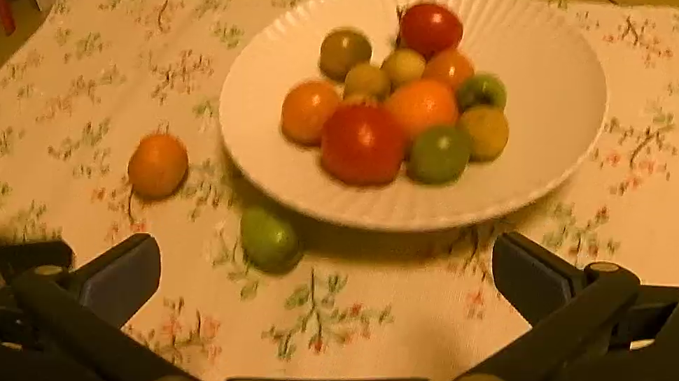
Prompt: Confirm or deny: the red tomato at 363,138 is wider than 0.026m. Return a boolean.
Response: true

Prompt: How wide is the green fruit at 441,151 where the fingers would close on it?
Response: Best guess: 0.028m.

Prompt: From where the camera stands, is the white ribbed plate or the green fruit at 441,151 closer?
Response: The nearer one is the green fruit.

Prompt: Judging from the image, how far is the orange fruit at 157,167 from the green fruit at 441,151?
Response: Just about 0.153m.

